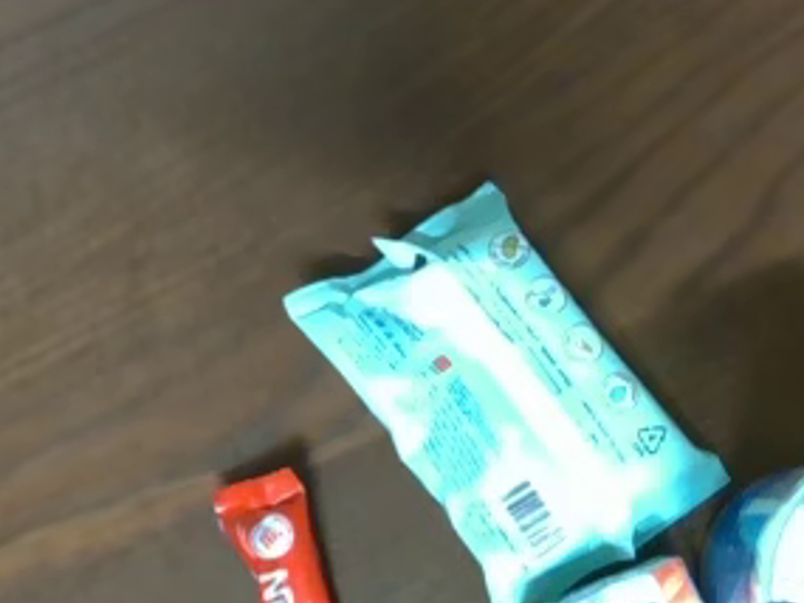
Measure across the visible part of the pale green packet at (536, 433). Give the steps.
Real size ≈ 12.5 cm
Endpoints: (404, 240), (622, 559)
Size in pixels = sqrt((622 - 404)^2 + (559 - 240)^2) = 386 px
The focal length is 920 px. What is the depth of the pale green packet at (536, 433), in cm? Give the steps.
Depth = focal length * real size / size in pixels = 920 * 12.5 / 386 = 29.8 cm
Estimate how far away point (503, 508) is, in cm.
29.7
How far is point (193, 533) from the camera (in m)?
0.337
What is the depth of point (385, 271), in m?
0.315
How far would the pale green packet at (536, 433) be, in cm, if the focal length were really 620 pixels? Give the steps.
Depth = focal length * real size / size in pixels = 620 * 12.5 / 386 = 20.1 cm
